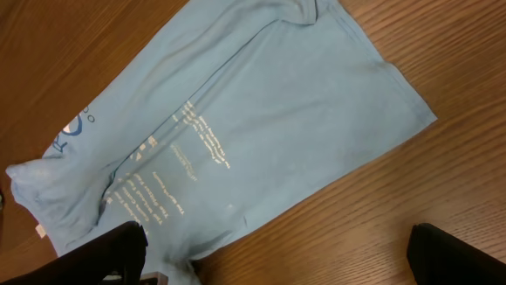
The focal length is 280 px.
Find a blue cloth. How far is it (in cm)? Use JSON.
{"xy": [258, 100], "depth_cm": 39.2}
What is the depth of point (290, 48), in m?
0.37
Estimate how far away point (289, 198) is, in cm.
39.9
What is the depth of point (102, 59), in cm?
47.3
